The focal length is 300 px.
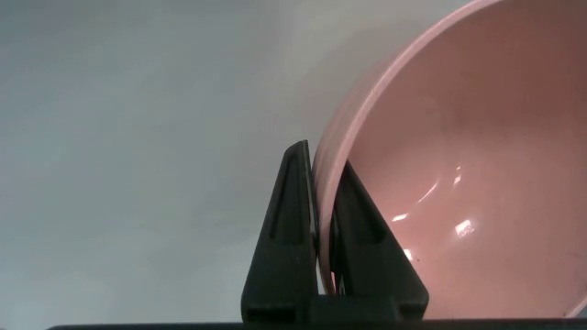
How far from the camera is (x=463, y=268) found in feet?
0.472

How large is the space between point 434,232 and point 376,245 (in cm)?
9.0

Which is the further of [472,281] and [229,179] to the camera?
[229,179]

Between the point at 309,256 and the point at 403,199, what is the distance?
0.091 meters

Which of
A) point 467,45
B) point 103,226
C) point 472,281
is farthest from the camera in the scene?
point 103,226

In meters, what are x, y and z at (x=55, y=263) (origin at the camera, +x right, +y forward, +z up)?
(-0.152, 0.192, -0.060)

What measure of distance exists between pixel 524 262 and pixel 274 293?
0.135 meters

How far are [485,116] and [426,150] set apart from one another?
0.030 metres

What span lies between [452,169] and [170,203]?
0.163 m

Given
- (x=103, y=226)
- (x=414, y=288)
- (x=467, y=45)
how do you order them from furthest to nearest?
1. (x=103, y=226)
2. (x=467, y=45)
3. (x=414, y=288)

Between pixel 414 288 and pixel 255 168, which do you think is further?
pixel 255 168

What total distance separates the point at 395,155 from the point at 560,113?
0.070m

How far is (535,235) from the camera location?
0.452 feet

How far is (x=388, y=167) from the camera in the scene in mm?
141

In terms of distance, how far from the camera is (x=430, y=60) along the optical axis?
0.113 m

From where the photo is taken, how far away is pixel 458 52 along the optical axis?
0.367 feet

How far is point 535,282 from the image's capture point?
0.433 ft

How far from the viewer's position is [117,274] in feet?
0.727

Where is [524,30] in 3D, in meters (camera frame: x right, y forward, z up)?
(0.083, 0.103, 0.050)

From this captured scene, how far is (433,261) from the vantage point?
14.6 cm

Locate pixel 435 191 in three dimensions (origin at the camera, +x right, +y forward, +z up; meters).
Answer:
(0.073, 0.150, -0.010)

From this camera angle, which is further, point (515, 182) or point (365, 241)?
point (515, 182)

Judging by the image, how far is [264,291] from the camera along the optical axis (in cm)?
6.6
